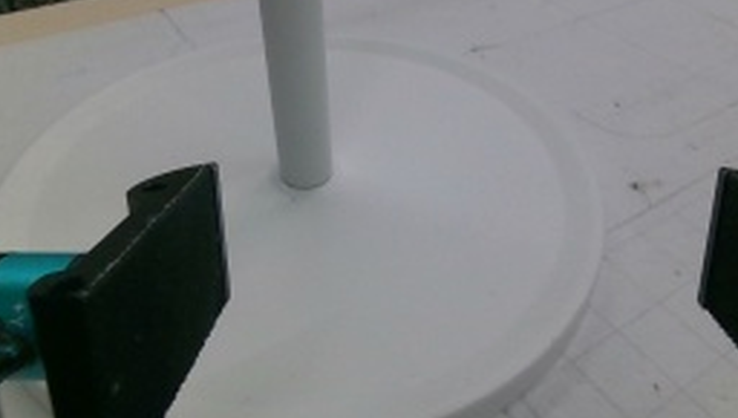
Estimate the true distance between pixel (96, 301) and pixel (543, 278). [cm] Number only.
15
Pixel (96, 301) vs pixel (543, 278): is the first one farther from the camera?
No
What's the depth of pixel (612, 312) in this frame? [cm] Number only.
20
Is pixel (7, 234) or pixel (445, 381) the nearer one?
pixel (445, 381)
